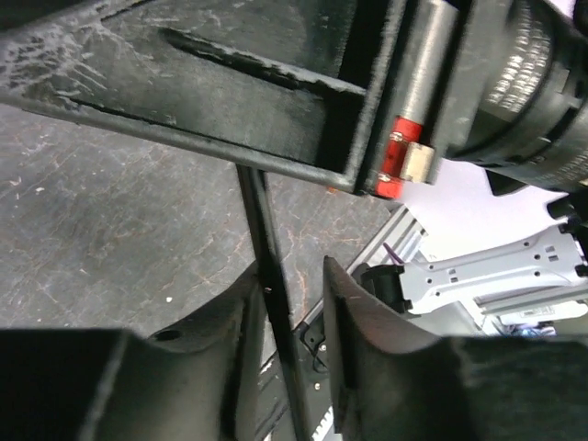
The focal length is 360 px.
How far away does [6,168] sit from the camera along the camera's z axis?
420 mm

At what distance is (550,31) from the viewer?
0.104 meters

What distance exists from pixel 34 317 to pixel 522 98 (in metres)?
0.466

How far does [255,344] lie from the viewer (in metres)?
0.104

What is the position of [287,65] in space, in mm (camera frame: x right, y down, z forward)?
(-3, -37, 86)

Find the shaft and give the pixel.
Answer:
[266, 248]

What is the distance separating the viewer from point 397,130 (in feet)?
0.287

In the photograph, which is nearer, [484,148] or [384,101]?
[384,101]

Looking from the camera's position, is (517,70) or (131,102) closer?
(131,102)

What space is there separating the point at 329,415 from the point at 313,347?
0.095m

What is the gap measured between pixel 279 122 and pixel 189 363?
6.3 cm

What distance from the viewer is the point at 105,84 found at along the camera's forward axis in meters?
0.077

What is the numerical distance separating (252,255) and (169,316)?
0.149 metres

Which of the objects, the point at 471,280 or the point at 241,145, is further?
the point at 471,280

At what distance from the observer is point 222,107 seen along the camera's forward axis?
85 millimetres

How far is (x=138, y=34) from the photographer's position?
0.078 metres

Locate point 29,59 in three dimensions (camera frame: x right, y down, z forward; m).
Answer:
(-0.055, -0.033, 0.073)

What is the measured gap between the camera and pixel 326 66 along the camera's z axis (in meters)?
0.092
